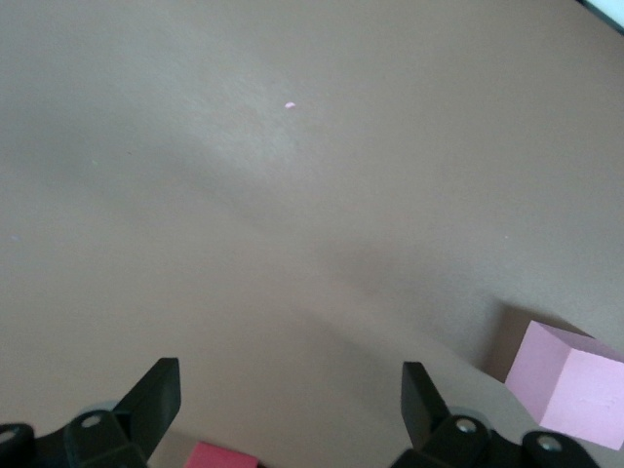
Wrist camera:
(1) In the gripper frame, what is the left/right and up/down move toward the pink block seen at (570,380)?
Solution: 19.2 cm right; 4.8 cm down
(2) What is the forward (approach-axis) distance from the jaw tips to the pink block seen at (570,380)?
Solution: 9.9 cm
